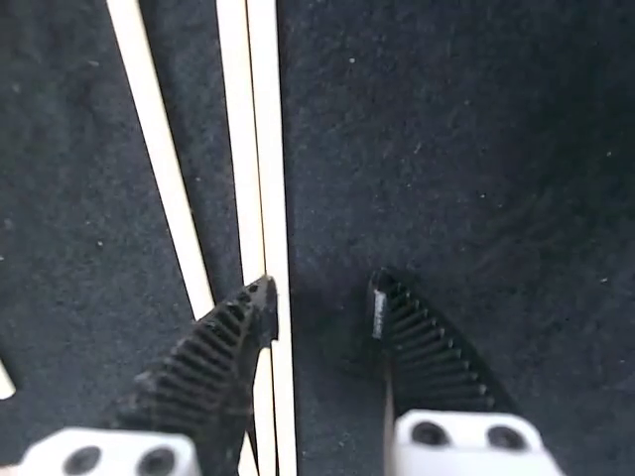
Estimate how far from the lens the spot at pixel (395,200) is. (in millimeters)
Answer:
118 millimeters
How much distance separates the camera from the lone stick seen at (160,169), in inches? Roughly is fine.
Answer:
4 inches
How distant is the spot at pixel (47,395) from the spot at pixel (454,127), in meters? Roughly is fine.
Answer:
0.14 meters
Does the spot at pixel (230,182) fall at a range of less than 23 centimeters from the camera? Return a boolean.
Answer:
true
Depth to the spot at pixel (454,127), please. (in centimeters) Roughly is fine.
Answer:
11 centimeters
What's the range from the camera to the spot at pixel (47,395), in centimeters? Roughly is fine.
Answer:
14 centimeters
